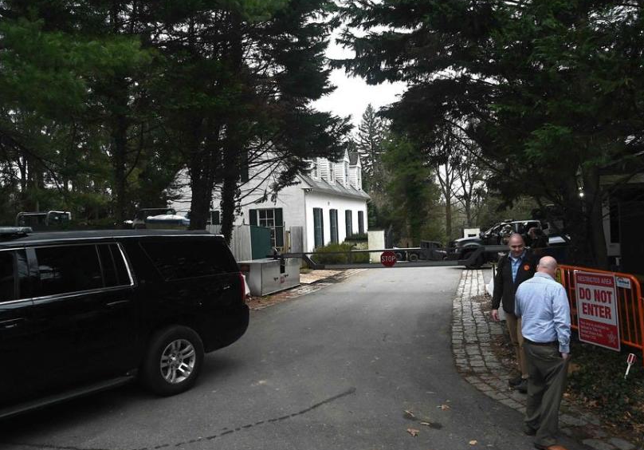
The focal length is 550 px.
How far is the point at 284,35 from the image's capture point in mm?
14328

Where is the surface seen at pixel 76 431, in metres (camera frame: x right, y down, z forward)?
(-2.29, 1.93, 5.06)

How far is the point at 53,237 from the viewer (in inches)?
210

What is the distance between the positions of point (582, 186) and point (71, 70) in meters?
8.67

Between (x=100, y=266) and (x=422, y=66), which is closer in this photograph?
(x=100, y=266)

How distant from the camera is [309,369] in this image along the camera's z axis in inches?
284

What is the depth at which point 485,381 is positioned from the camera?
6.70 m

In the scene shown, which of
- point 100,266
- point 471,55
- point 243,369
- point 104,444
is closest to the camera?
point 104,444

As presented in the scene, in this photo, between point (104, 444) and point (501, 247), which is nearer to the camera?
point (104, 444)

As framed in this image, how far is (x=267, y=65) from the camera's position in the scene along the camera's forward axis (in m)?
14.9

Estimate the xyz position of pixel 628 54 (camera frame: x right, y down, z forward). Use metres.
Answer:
(2.90, -1.61, 5.24)

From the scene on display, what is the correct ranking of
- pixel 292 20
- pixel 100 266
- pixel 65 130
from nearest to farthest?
pixel 100 266 < pixel 65 130 < pixel 292 20

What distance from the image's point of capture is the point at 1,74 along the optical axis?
7.54m

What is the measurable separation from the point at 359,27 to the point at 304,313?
5.88 metres

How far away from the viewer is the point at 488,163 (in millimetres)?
10238

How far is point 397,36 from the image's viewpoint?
962 cm

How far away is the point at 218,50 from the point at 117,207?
453 centimetres

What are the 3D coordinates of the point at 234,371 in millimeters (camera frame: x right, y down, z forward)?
(-1151, 1924, 7171)

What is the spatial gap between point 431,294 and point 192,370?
9.55m

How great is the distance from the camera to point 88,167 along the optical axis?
1009 centimetres

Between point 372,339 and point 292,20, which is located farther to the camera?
point 292,20

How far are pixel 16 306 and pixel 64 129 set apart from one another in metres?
7.03

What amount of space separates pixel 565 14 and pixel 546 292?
4.36m
